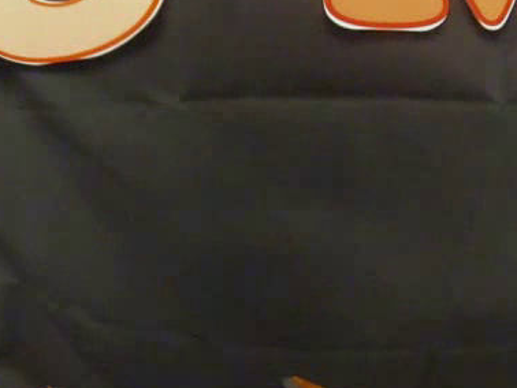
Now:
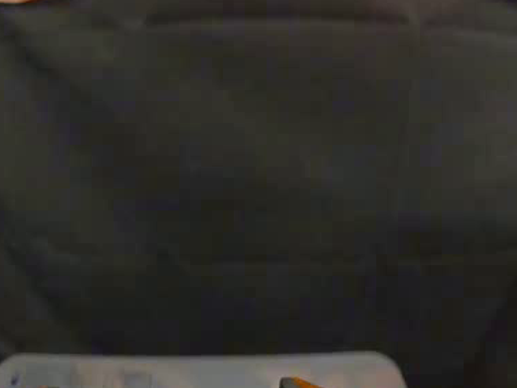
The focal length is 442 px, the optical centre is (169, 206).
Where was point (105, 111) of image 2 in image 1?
[141, 193]
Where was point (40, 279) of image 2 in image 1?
[76, 344]
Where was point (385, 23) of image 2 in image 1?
[464, 100]
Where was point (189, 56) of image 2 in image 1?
[234, 138]
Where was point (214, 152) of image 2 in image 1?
[260, 242]
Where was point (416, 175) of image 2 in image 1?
[480, 268]
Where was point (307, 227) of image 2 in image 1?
[356, 319]
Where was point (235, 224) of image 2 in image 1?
[280, 313]
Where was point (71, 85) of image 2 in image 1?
[103, 162]
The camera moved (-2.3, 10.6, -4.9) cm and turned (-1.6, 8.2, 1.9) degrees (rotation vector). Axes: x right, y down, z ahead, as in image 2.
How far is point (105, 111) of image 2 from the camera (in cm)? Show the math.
Same point in image 1: (141, 193)
Lens distortion: too large to triangulate
Depth ≈ 52.5 cm
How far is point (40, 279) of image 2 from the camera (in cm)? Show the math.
Same point in image 1: (76, 344)
Lens distortion: too large to triangulate
Depth ≈ 69.5 cm
